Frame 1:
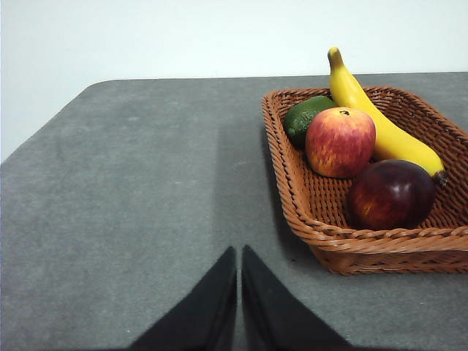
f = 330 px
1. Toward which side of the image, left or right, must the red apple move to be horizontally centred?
left
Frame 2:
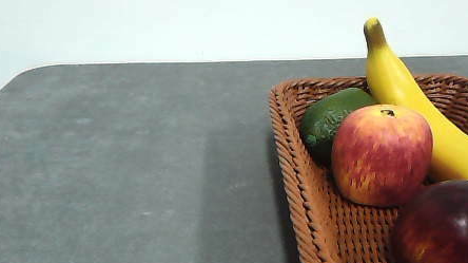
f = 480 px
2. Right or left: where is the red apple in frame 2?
right
